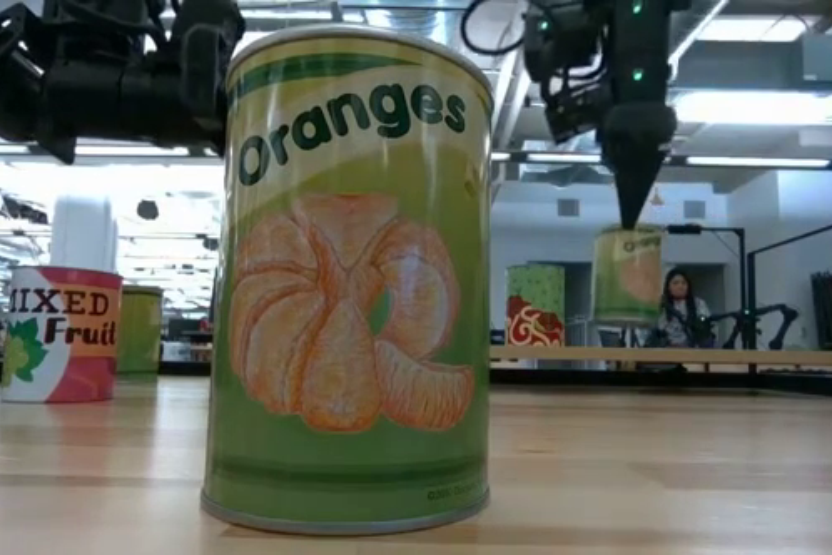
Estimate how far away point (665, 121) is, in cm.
43.3
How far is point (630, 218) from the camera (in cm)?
53.0
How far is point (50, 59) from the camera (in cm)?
39.6
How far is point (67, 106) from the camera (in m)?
0.38
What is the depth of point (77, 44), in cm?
39.4
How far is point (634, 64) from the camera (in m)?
0.49
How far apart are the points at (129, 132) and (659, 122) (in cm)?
40.2
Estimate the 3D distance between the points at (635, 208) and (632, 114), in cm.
11.1
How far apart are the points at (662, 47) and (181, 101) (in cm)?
41.2
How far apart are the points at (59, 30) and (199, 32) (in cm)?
15.0
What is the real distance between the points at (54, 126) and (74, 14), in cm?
7.8
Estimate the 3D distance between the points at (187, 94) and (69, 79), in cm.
11.8
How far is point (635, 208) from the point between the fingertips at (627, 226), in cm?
2.1
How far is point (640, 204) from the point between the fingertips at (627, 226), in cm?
2.5
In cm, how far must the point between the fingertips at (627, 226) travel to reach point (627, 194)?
3.3
